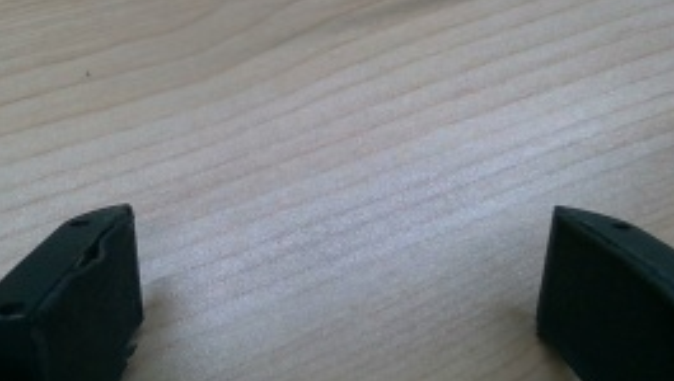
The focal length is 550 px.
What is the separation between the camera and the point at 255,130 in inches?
4.90

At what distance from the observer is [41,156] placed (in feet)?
0.383

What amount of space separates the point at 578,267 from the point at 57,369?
2.85 inches

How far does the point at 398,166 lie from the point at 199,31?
0.202ft

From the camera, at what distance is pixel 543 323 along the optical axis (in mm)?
104

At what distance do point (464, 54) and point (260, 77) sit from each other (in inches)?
2.00

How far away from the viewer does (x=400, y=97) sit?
0.435 feet

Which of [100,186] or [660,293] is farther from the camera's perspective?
[100,186]

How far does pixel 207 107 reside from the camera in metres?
0.127

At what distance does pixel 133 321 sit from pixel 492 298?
6.7cm

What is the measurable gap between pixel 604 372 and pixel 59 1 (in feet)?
0.483

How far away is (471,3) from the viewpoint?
15.1 centimetres

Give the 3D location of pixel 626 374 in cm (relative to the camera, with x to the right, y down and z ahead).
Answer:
(3.8, 2.4, 7.5)

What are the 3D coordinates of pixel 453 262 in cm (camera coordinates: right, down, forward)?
(2.3, 1.4, 11.2)

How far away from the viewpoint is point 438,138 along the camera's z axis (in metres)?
0.127

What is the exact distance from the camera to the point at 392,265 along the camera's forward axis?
0.110m

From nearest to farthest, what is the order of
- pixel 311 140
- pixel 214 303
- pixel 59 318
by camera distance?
1. pixel 59 318
2. pixel 214 303
3. pixel 311 140

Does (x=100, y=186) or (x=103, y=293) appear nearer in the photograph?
(x=103, y=293)

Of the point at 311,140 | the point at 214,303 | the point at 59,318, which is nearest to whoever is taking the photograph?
the point at 59,318

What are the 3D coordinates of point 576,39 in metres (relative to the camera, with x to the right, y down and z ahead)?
(0.060, -0.038, 0.147)

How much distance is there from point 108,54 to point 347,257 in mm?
79

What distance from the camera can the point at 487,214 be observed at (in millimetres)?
118

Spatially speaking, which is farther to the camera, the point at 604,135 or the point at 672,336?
the point at 604,135
